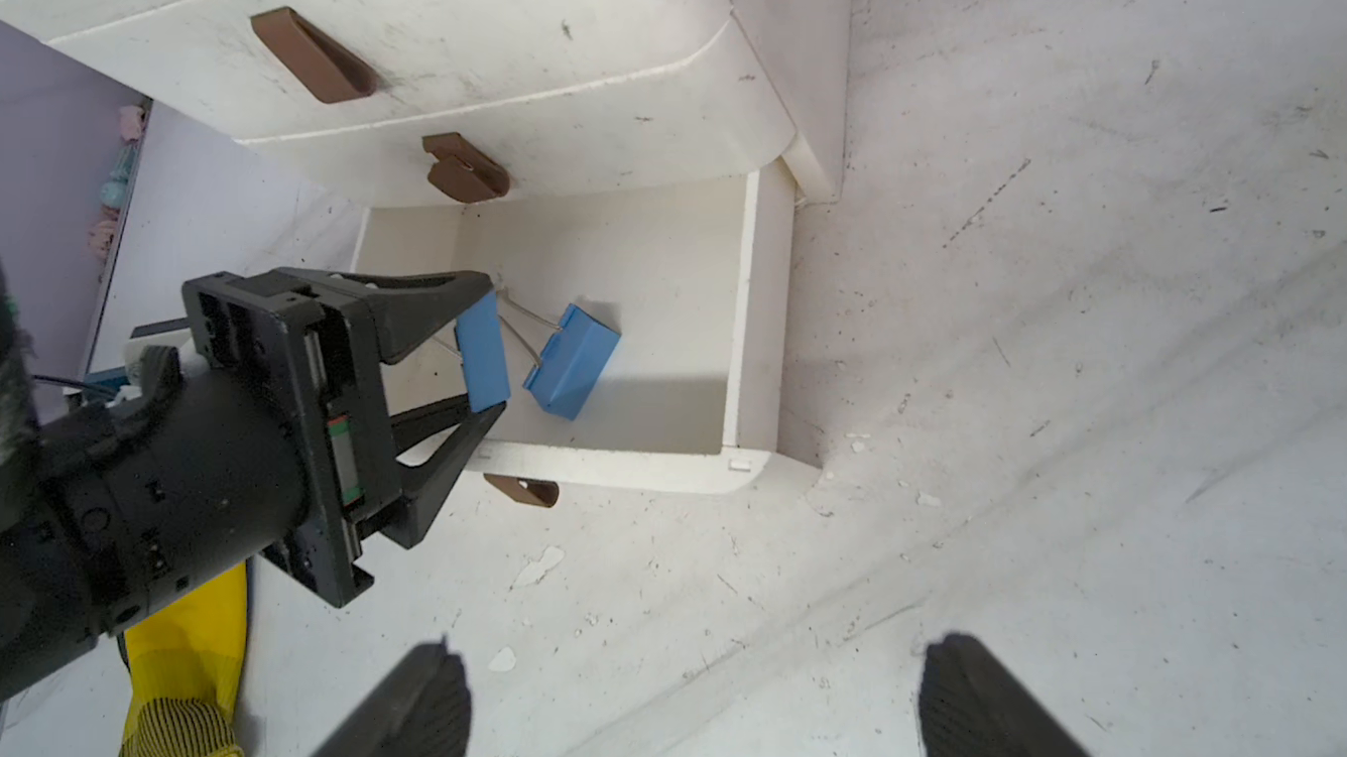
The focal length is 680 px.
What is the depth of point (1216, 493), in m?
0.255
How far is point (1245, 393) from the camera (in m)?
0.260
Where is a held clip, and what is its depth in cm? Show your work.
Location: (482, 352)
Endpoints: (474, 305), (488, 407)
Apparent size = √((488 - 474)² + (407 - 305)²) = 103 px
Physical size ≈ 4.4 cm
Depth = focal length · physical size / apparent size = 680 · 4.4 / 103 = 29.0 cm
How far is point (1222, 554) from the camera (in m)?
0.249
